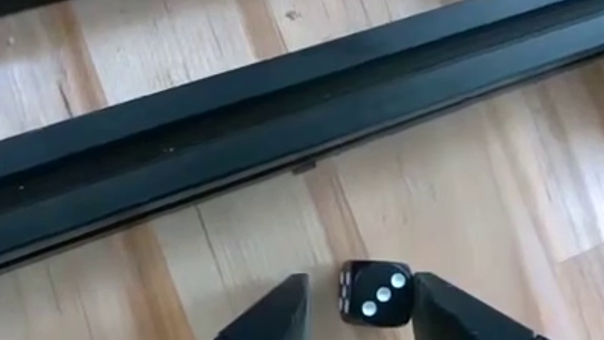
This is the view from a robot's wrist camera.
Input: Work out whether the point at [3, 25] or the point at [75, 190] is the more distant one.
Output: The point at [3, 25].
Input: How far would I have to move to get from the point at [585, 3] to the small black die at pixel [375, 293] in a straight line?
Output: Roughly 8.7 centimeters.
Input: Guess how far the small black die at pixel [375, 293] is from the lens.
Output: Roughly 10.4 centimeters.
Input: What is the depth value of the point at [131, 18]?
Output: Roughly 11.9 centimeters.
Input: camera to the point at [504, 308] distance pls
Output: Roughly 11.8 centimeters.
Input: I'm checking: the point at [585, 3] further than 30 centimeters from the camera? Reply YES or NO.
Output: NO.
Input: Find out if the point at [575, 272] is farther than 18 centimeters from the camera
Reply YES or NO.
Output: NO.
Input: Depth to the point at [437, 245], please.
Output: Roughly 11.9 centimeters.
